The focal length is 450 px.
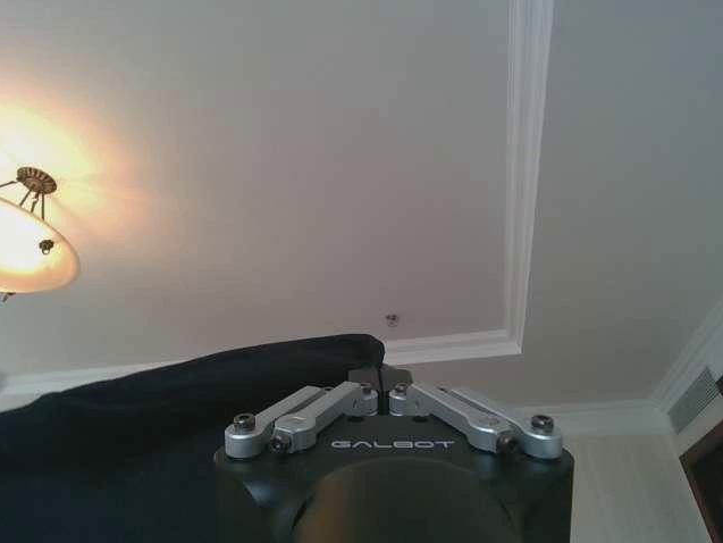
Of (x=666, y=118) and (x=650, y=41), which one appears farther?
(x=666, y=118)

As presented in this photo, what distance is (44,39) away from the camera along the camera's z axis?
116.7 cm

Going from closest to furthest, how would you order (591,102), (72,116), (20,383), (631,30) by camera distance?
1. (631,30)
2. (591,102)
3. (72,116)
4. (20,383)

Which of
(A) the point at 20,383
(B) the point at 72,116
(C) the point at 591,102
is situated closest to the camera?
(C) the point at 591,102

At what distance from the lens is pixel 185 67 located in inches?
48.09

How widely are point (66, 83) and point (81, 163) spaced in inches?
10.32

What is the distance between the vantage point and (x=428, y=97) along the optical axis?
1276 millimetres

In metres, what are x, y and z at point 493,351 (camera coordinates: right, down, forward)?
(0.621, 0.378, 2.100)

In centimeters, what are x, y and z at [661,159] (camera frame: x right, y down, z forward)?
(87.2, -32.6, 129.6)

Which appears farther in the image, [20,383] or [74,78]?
[20,383]

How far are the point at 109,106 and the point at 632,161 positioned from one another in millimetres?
1546

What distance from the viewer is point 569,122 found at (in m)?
1.23

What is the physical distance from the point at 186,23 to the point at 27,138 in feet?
2.13

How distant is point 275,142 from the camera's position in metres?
1.38

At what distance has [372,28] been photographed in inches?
45.29

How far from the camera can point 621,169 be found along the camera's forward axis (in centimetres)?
132.9

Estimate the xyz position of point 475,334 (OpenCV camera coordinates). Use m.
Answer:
(0.534, 0.297, 2.096)

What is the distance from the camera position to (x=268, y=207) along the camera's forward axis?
1.56 m

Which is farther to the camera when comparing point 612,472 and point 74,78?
point 612,472

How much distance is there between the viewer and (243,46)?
46.42 inches

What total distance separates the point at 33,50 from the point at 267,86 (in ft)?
2.05

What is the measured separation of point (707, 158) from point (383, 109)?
0.95 m

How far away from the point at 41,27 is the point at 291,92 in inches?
25.98
